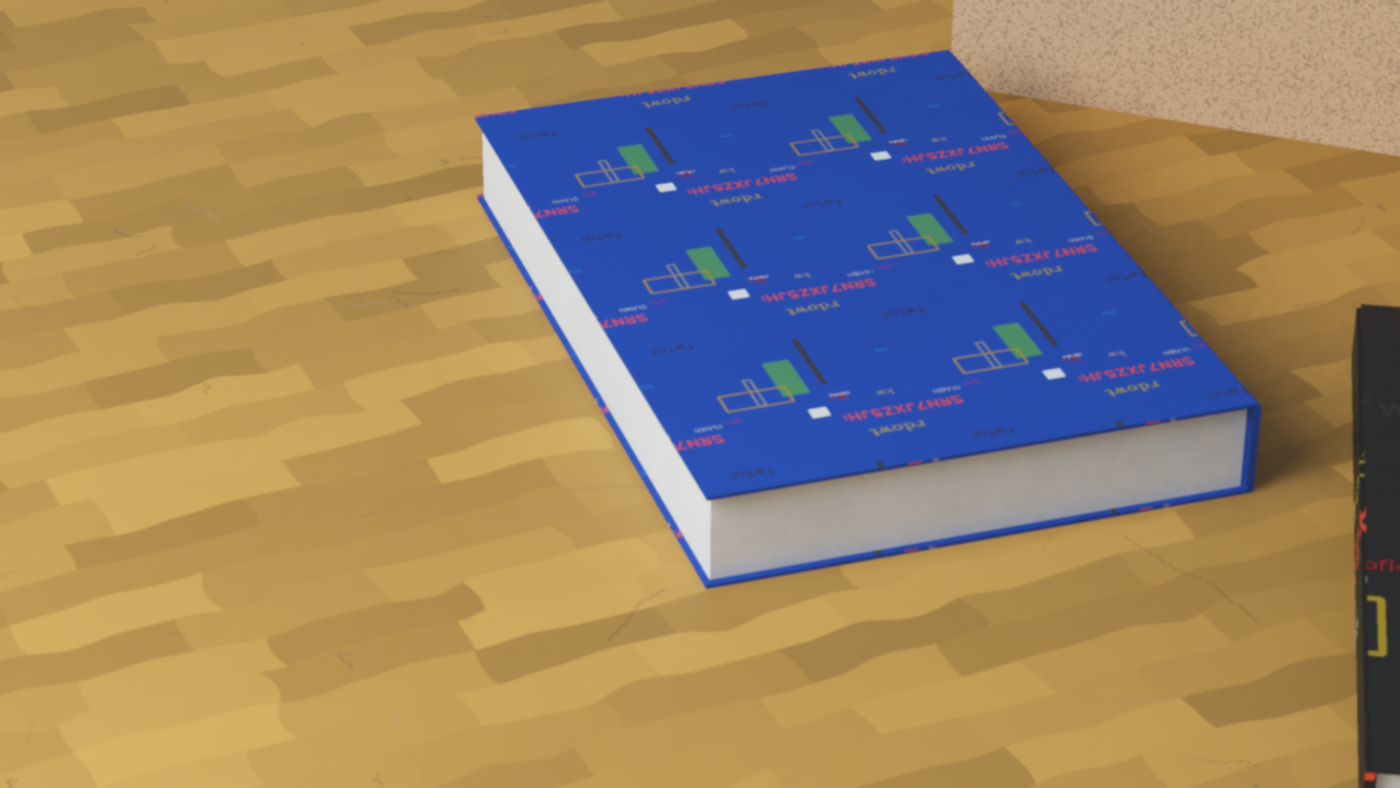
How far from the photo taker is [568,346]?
3.047ft

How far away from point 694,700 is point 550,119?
0.745 feet

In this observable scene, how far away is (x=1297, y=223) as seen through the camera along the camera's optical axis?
0.987 metres

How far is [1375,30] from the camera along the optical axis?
1.004m

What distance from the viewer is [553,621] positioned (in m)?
0.829

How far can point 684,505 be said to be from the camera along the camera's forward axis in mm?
852

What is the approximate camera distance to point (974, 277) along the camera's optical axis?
0.912 meters

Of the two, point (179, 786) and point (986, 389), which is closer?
point (179, 786)

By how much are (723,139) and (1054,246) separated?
0.097m

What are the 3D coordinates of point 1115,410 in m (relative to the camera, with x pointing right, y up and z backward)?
(0.093, -0.004, -0.860)

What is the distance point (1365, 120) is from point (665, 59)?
19.4 centimetres

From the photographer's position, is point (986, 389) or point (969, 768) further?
point (986, 389)

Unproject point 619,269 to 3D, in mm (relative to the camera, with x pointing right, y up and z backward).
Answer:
(-19, 30, -915)

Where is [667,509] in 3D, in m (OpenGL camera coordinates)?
(-0.007, -0.026, -0.866)

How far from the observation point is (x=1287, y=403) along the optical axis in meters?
0.909

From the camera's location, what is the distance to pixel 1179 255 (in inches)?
38.26

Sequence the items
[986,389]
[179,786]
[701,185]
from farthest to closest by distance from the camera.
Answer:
[701,185]
[986,389]
[179,786]

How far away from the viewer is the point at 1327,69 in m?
1.014

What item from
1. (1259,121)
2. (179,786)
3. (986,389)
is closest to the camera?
(179,786)

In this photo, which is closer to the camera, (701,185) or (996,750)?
(996,750)

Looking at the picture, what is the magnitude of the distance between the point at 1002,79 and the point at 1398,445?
0.221m

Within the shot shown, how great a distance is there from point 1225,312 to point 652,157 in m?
0.148

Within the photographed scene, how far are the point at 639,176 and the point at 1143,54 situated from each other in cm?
15.8
